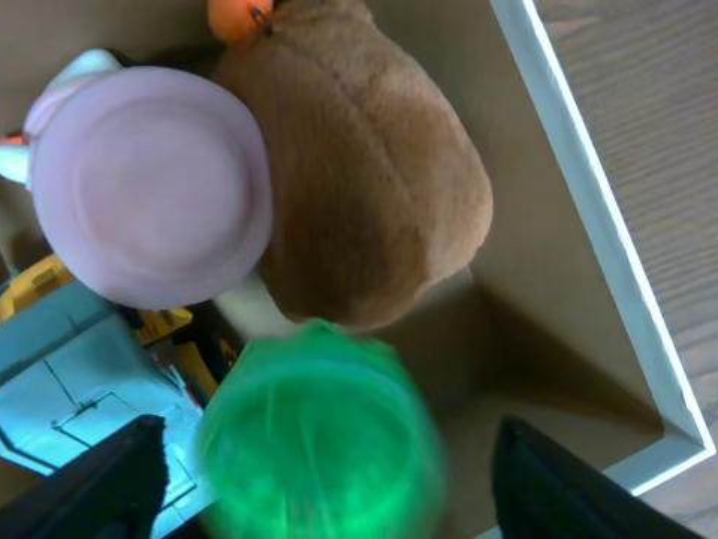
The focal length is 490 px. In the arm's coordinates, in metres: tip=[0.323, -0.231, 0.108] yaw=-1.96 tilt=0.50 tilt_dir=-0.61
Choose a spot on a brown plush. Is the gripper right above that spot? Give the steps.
Brown plush: pixel (380, 180)
Spot straight below the gripper: (288, 358)
Gap right in the picture ≈ 0.020 m
Gap up in the picture ≈ 0.060 m
Picture right, in the arm's axes = (cos(yaw), sin(yaw)) = (cos(-1.96), sin(-1.96)) = (-0.379, -0.925)
Picture up, in the arm's axes = (-sin(yaw), cos(yaw)) = (0.925, -0.379)
Move = gap right · picture right + gap up · picture up = 0.020 · (-0.379, -0.925) + 0.060 · (0.925, -0.379) = (0.048, -0.041) m
Target = tip + move = (0.323, -0.231) + (0.048, -0.041) = (0.371, -0.272) m
Distance to move = √(0.048² + (-0.041)²) = 0.063 m
Lined up (within 0.02 m)? 0.063 ≥ 0.02, so no
